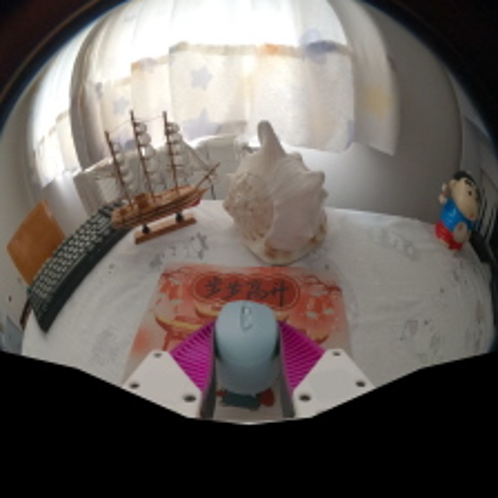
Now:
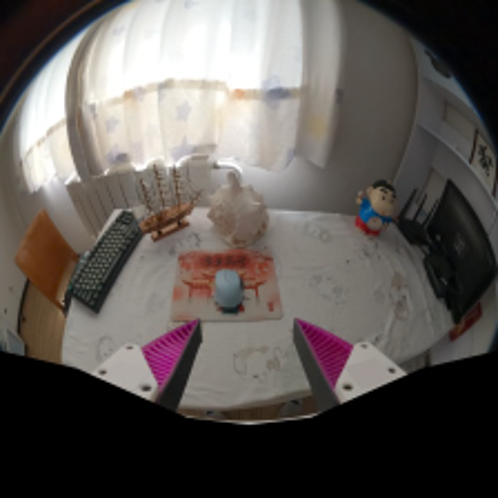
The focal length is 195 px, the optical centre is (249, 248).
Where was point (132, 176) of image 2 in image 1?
[138, 164]
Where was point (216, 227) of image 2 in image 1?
[238, 226]
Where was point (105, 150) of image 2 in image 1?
[110, 132]
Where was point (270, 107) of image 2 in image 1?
[315, 62]
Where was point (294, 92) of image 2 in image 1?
[341, 48]
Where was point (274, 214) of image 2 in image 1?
[335, 213]
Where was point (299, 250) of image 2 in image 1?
[381, 272]
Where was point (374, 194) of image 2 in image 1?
[459, 188]
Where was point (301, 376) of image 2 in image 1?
out of view
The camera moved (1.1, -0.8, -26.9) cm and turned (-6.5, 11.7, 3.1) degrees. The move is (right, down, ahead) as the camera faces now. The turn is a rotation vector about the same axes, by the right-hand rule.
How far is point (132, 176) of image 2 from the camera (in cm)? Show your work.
Match in image 1: (138, 164)
Lens distortion: too large to triangulate
Depth ≈ 68.0 cm
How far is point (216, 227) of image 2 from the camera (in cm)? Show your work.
Match in image 1: (238, 226)
Lens distortion: small
Corrected for the turn = (238, 226) rotated by (6.5, -11.7, -3.1) degrees = (194, 204)
Disparity in y = 204 - 227 = -23 px
Pixels from centre = 204 - 248 = -44 px
Depth = (focal length · move down - pixels from centre · move ahead) / disparity = (195 · (-0.8) - (-44) · (-26.9)) / (-23) = (-156 - 1183.6) / (-23) = -1339.6 / (-23) = 58.2 cm
